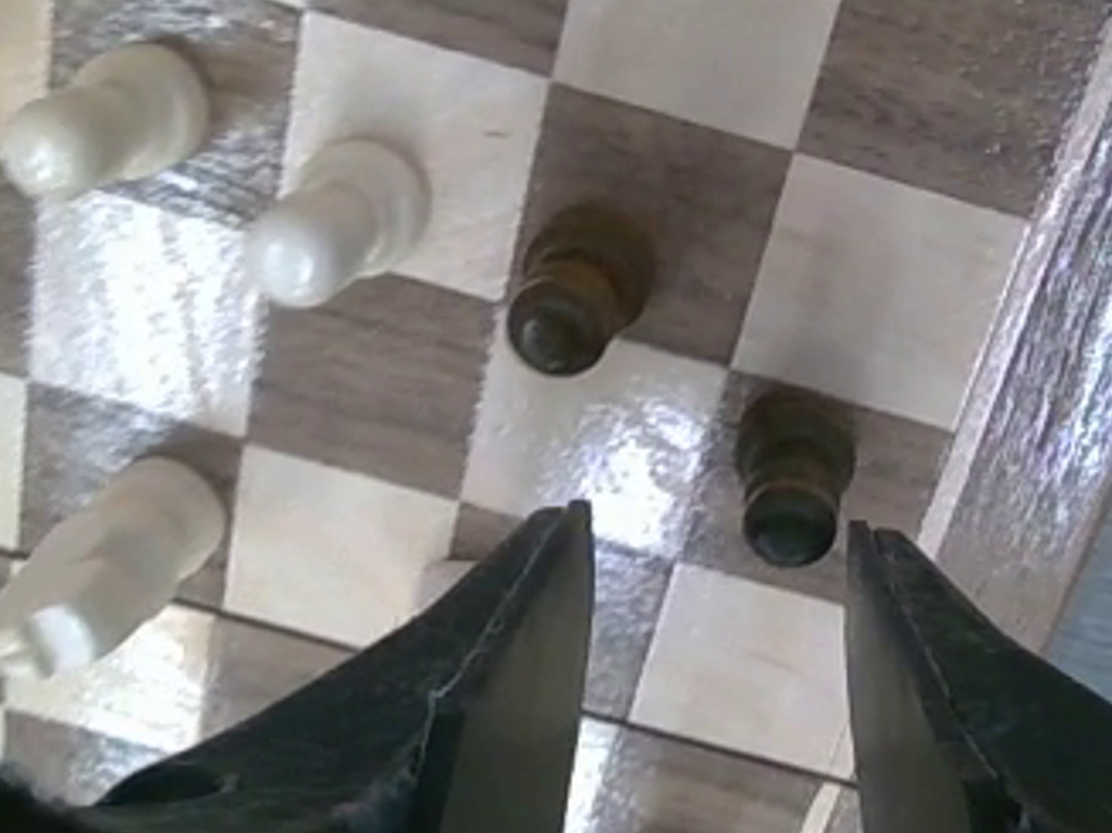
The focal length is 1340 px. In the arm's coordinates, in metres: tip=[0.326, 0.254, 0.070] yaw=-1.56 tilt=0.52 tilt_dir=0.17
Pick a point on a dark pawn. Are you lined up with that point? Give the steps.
Dark pawn: pixel (794, 440)
Where the gripper would land: (731, 472)
Gap right in the image ≈ 0.008 m
Gap up in the image ≈ 0.007 m
Image right, in the arm's axes = (cos(yaw), sin(yaw)) = (cos(-1.56), sin(-1.56)) = (0.011, -1.000)
Image up, in the arm's axes = (-sin(yaw), cos(yaw)) = (1.000, 0.011)
Move = gap right × image right + gap up × image up = 0.008 × (0.011, -1.000) + 0.007 × (1.000, 0.011) = (0.007, -0.008) m
New position = tip + move = (0.326, 0.254) + (0.007, -0.008) = (0.333, 0.246) m
Distance to move = √(0.007² + (-0.008)²) = 0.011 m
Lined up (within 0.02 m)? 0.011 < 0.02, so yes
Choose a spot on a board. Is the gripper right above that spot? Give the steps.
Board: pixel (923, 90)
Where the gripper would land: (731, 472)
Gap right in the image ≈ 0.022 m
Gap up in the image ≈ 0.049 m
Image right, in the arm's axes = (cos(yaw), sin(yaw)) = (cos(-1.56), sin(-1.56)) = (0.011, -1.000)
Image up, in the arm's axes = (-sin(yaw), cos(yaw)) = (1.000, 0.011)
Move = gap right × image right + gap up × image up = 0.022 × (0.011, -1.000) + 0.049 × (1.000, 0.011) = (0.049, -0.021) m
New position = tip + move = (0.326, 0.254) + (0.049, -0.021) = (0.375, 0.233) m
Distance to move = √(0.049² + (-0.021)²) = 0.053 m
Lined up (within 0.02 m)? 0.053 ≥ 0.02, so no
